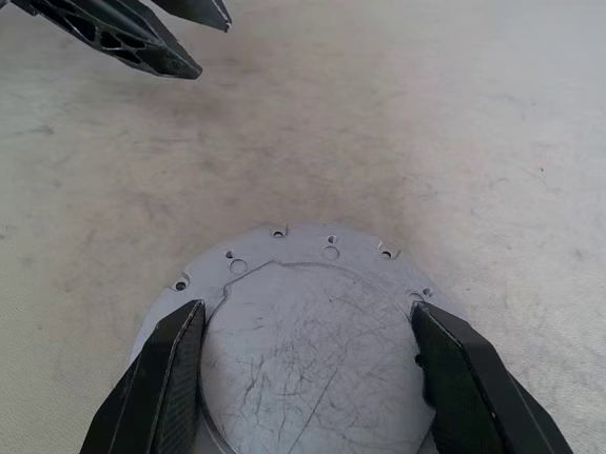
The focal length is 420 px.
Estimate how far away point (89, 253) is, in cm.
13.9
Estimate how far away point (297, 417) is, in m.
0.089
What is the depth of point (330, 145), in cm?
16.7
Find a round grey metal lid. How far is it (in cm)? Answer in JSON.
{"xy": [316, 410], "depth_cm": 9.0}
